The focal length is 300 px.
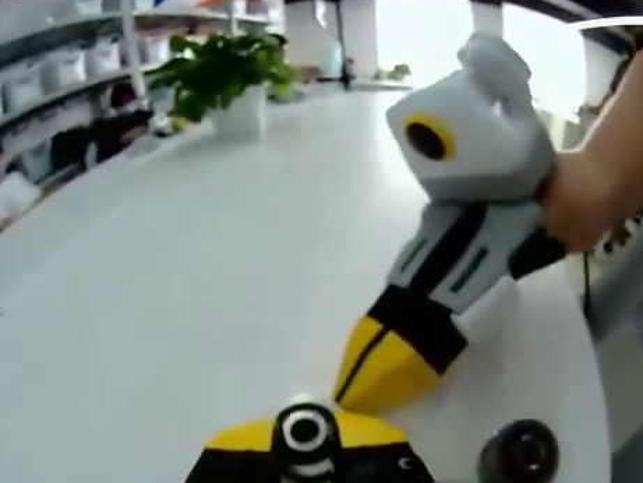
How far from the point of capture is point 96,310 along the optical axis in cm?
20.2

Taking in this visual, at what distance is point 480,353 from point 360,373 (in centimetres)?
8.7

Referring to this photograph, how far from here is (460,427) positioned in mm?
117

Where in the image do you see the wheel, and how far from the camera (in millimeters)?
(306, 437), 105 millimeters

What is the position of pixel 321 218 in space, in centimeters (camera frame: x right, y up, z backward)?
(0.0, 2.4, -30.2)

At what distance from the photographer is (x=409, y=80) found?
12.529 feet

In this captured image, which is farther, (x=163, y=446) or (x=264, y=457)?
(x=163, y=446)

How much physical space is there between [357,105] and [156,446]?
3.805ft

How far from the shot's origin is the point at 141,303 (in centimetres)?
20.8

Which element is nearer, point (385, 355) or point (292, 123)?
point (385, 355)

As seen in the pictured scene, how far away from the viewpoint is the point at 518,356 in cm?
14.8

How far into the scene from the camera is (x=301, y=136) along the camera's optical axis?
2.085ft

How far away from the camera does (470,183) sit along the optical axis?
12.8cm

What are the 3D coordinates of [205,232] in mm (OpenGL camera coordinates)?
(-122, 12, -298)

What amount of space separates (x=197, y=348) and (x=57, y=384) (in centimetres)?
12.5

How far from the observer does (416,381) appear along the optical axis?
0.113 meters

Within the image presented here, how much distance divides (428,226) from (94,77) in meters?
2.310

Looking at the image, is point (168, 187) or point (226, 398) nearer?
point (226, 398)
